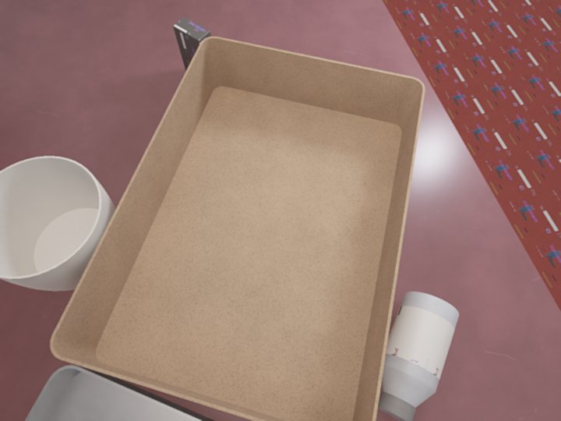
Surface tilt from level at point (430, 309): 12°
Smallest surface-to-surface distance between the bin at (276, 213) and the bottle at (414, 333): 0.8 cm
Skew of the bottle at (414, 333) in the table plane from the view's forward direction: 26°
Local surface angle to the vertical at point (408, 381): 58°
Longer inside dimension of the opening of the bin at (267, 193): 35.6 cm
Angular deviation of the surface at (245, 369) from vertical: 90°
